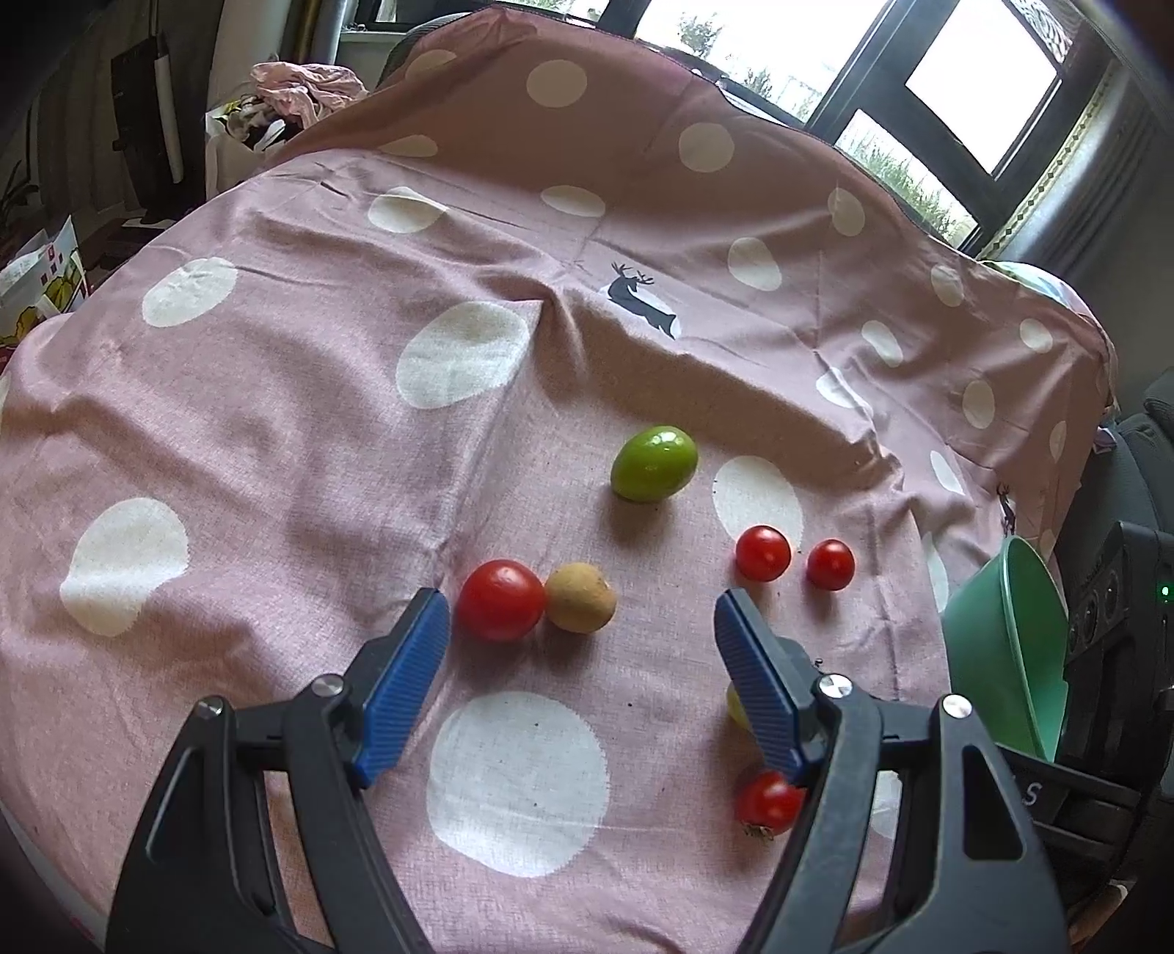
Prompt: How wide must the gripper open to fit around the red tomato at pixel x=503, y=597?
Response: 28 mm

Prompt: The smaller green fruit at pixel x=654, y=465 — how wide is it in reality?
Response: 44 mm

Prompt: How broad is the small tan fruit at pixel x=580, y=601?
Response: 25 mm

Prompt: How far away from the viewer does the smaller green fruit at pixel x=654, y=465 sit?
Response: 199 mm

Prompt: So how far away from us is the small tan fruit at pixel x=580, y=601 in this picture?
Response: 153 mm

